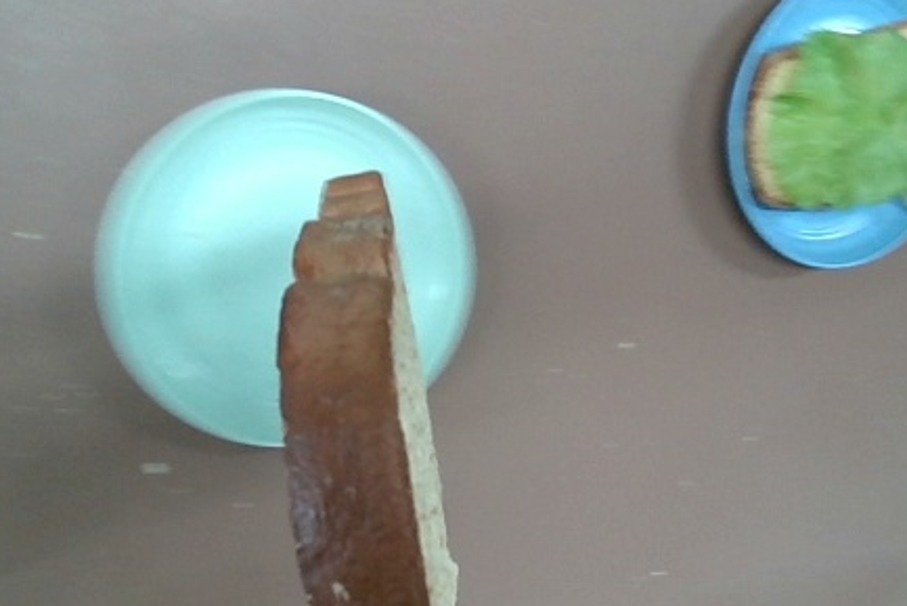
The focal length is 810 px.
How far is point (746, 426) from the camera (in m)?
0.616
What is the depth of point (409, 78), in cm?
46.6
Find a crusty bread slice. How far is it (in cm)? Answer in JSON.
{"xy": [365, 485], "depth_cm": 11.3}
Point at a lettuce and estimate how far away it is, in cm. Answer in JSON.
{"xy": [849, 139], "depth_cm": 53.4}
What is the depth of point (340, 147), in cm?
45.5
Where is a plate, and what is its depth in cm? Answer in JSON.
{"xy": [210, 202], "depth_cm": 44.3}
